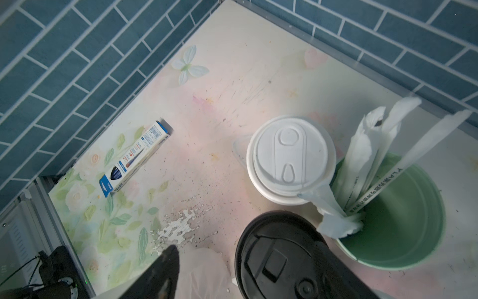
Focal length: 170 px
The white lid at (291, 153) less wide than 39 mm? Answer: no
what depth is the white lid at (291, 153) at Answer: 166 mm
